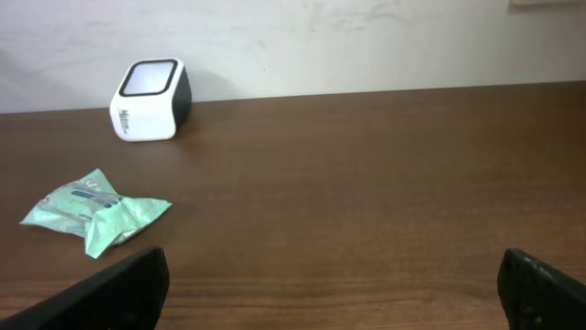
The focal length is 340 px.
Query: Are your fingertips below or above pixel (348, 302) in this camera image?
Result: above
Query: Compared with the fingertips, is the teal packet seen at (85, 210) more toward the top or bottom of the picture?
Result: top
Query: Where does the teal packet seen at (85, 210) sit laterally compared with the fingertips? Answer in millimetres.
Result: left by 239 millimetres
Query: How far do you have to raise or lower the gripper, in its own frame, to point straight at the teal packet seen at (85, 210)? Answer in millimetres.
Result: down by 125 millimetres
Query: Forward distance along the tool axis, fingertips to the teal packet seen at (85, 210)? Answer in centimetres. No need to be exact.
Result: 19 centimetres
